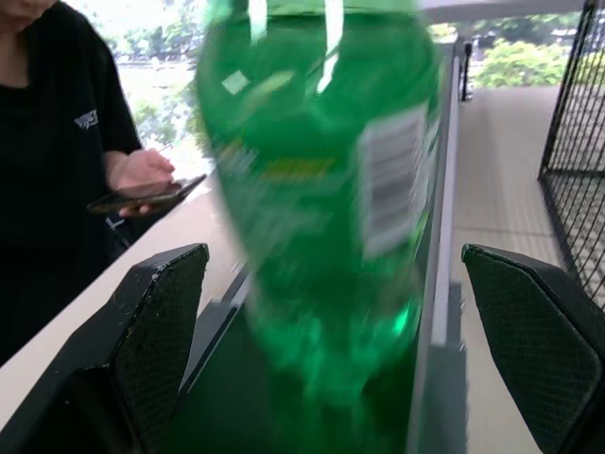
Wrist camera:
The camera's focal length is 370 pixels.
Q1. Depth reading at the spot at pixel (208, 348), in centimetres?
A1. 15.2

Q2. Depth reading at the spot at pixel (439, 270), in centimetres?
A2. 17.3

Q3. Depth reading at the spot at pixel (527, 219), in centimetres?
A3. 31.4

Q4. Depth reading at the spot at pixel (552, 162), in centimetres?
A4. 36.1

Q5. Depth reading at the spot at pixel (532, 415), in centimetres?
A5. 7.0

